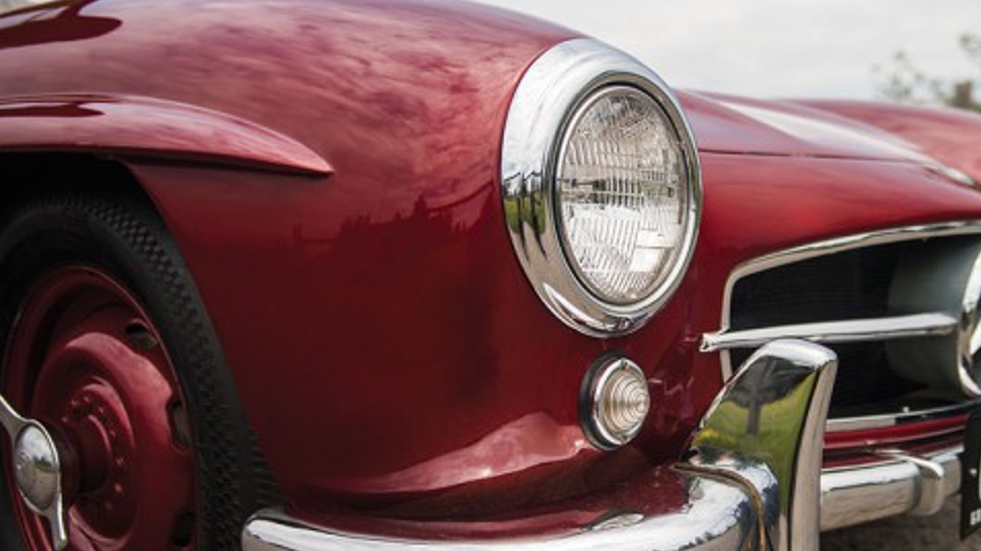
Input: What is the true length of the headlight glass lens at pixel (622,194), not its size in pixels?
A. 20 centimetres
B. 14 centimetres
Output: A
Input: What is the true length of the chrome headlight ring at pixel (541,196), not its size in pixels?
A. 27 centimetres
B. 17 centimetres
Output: A
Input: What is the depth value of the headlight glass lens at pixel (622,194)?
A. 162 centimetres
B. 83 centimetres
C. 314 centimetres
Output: A
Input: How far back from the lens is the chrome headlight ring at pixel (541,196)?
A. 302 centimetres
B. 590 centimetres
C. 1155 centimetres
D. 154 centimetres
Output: D
